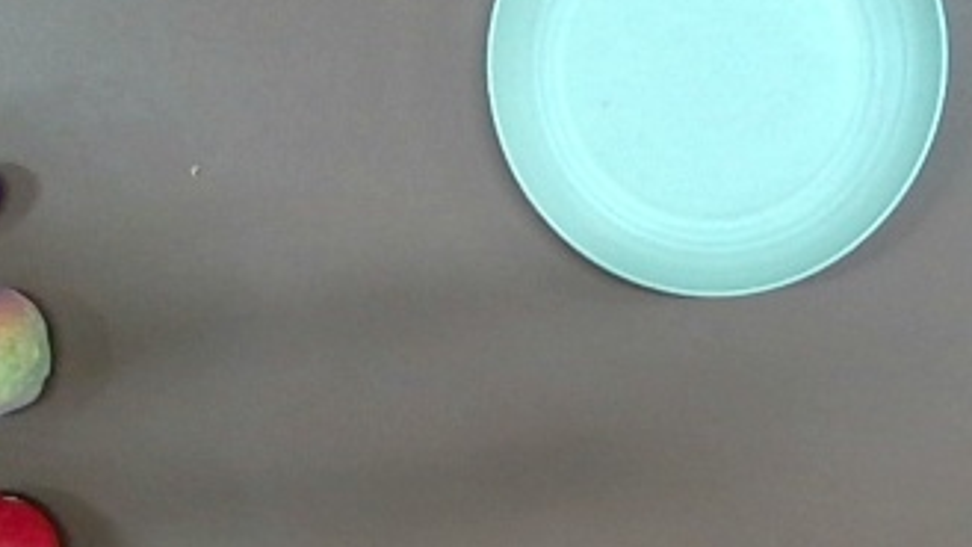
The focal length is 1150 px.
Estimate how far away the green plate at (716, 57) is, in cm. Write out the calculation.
Physical span ≈ 22.5 cm
Edges: (486, 60), (949, 60)
Span in the image = 949 − 486 = 463 px
Depth = focal length × physical span / span in the image = 1150 × 22.5 / 463 = 55.9 cm
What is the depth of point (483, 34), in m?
0.582
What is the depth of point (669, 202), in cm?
58.8
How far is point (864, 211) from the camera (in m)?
0.569
